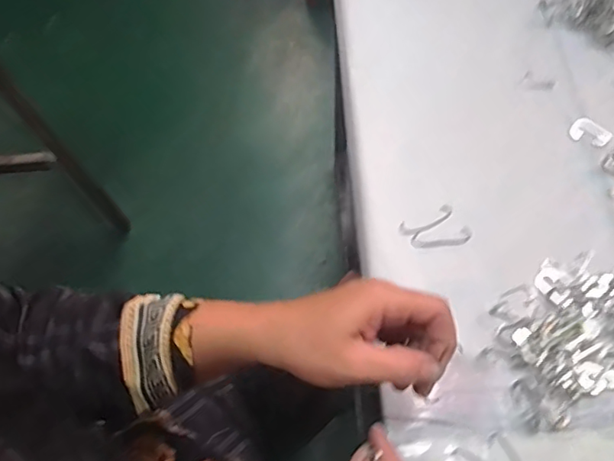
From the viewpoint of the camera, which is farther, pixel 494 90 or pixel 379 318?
pixel 494 90

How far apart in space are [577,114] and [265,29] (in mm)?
1543

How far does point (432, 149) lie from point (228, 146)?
1113 mm

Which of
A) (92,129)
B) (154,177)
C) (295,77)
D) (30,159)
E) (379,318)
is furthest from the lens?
(92,129)

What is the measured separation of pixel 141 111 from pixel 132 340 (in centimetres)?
172.5

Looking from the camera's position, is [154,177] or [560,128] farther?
[154,177]

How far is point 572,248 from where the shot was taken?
19.44 inches

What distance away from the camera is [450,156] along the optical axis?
54.5 cm

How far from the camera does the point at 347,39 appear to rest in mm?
621

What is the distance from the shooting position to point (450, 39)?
62.1 cm

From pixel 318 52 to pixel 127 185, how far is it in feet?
2.46

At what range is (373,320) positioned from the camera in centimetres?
31.4

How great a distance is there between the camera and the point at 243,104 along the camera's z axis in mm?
1675

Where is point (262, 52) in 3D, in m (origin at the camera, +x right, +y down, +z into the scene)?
(-0.156, -0.621, 1.874)

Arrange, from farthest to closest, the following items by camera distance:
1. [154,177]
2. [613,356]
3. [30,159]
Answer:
[154,177]
[30,159]
[613,356]

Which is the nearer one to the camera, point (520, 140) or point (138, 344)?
point (138, 344)

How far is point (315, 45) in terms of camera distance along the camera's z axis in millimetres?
1786

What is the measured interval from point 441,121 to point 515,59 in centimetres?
12.2

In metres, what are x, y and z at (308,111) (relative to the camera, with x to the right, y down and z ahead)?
(0.003, -0.360, 1.621)

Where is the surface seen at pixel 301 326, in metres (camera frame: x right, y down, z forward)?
(-0.003, 0.056, 0.317)

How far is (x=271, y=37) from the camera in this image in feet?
6.19

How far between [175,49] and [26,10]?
519mm

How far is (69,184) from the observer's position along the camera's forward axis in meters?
1.48
